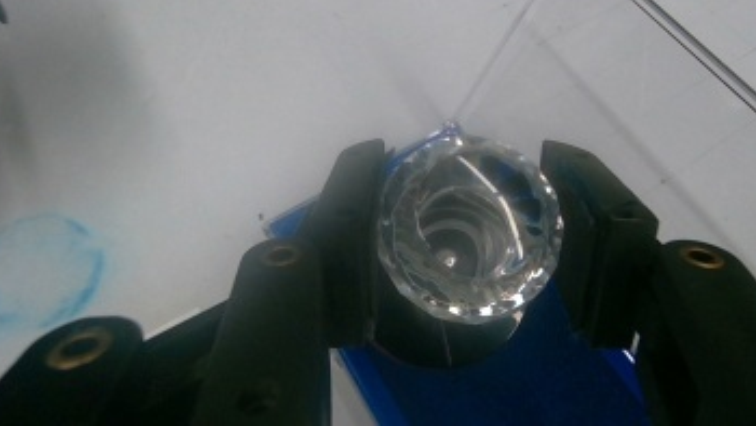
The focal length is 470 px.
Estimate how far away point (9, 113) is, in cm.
20.0
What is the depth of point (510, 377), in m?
0.154
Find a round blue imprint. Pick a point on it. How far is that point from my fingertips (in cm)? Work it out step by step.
Where the fingertips would meet: pixel (461, 193), depth ≈ 11.2 cm
Round blue imprint: pixel (35, 264), depth ≈ 17.2 cm
Ahead = object depth - fingertip depth = 17.2 - 11.2 = 6.0 cm
Right of the fingertips ≈ -15.3 cm
Down from the fingertips ≈ 3.0 cm
Total distance = sqrt(ahead^2 + right^2 + down^2) = sqrt(6.0^2 + (-15.3)^2 + 3.0^2) = 16.7 cm
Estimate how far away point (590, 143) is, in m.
0.215
